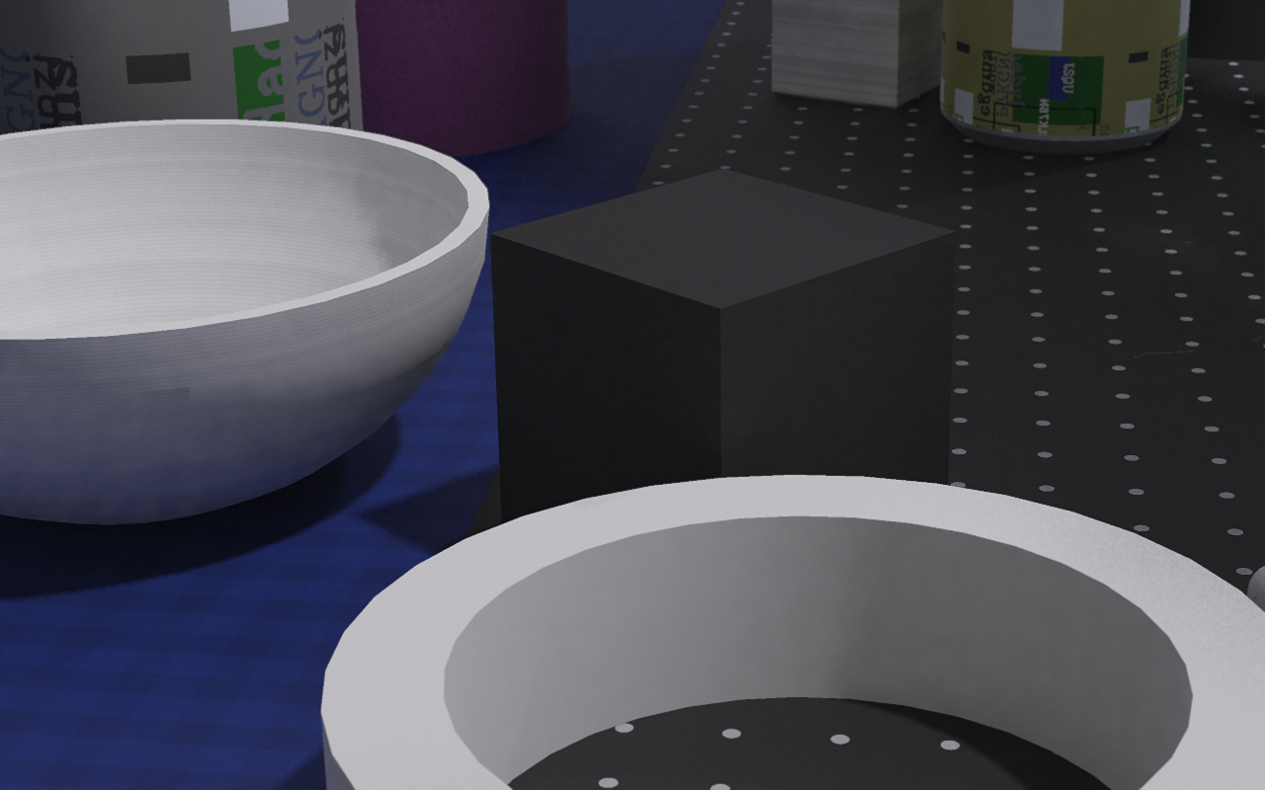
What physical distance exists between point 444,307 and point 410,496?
32 mm

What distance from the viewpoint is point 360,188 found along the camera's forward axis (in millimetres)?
390

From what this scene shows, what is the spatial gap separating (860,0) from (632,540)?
0.29 meters

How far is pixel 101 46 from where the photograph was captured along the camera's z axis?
41.4 centimetres

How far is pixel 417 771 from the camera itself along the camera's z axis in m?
0.23

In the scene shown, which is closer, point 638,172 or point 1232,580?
point 1232,580

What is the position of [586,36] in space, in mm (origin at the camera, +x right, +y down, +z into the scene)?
(-12, -95, 632)

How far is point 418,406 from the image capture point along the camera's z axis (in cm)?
38.4

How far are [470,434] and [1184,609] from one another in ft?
0.47

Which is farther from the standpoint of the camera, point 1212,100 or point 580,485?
point 1212,100

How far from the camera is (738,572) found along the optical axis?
0.929ft

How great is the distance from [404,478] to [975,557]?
10.9 centimetres

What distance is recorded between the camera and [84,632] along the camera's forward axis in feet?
1.02

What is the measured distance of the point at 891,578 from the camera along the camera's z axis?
28.2 centimetres

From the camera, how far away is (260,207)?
15.67 inches

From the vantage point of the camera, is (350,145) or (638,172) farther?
(638,172)

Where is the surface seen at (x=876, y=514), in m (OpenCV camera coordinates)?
(0.029, 0.014, 0.281)
